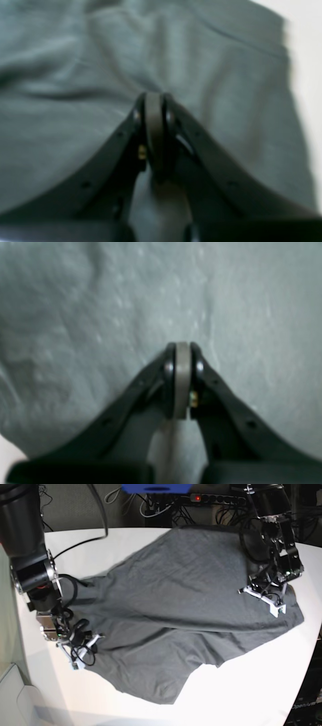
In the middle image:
The t-shirt at <262, 309> appears at a camera distance of 6.0 inches.
The camera sees the surface at <89, 322> at a depth of 6.0 inches.
The range from the camera to the surface at <53, 351> is 5.9 inches.
